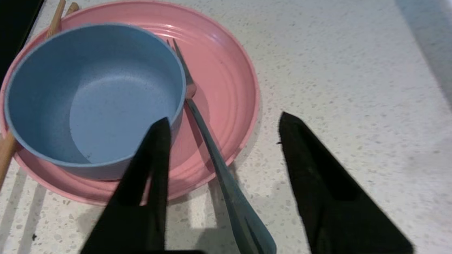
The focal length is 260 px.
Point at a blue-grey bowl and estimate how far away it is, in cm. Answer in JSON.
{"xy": [97, 84], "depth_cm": 23.6}
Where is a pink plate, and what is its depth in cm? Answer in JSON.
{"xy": [214, 53], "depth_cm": 26.0}
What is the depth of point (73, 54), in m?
0.212
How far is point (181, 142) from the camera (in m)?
0.228
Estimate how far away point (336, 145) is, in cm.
25.0
